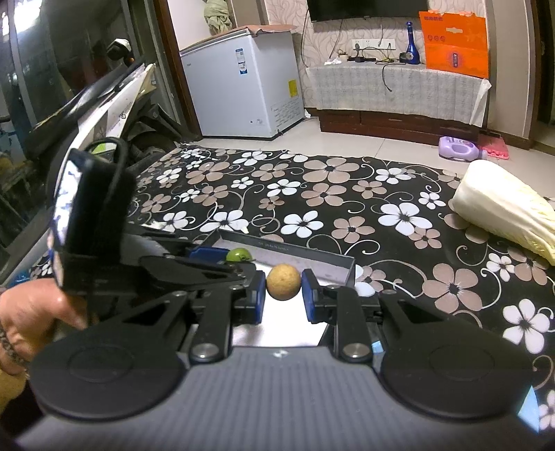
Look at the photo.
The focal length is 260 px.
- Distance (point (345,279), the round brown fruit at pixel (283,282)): 12 cm
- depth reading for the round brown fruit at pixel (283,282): 13 cm
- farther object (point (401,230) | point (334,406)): point (401,230)
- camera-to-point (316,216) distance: 36 cm
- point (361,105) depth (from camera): 155 cm
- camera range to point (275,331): 23 cm
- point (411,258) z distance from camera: 27 cm
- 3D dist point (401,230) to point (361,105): 150 cm
